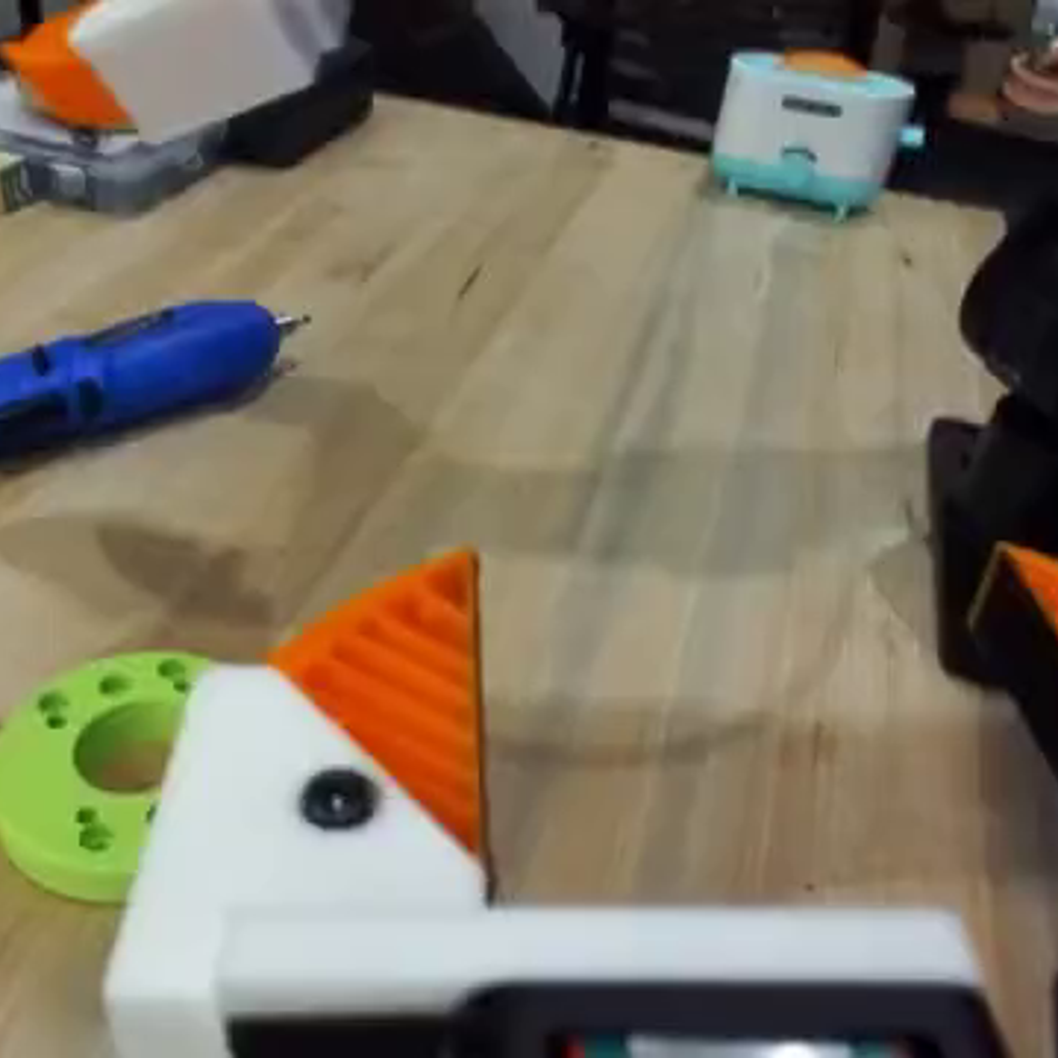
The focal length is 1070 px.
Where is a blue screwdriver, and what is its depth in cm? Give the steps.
Pixel: (180, 357)
Edges: (56, 343), (83, 436)
Size in pixels = √((83 − 56)² + (436 − 343)²) = 97 px
Real size ≈ 4.2 cm
Distance from the camera = focal length × real size / size in pixels = 1070 × 4.2 / 97 = 46.3 cm
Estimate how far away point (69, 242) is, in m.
0.655
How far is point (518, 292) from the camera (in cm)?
66.0
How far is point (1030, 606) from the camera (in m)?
0.178
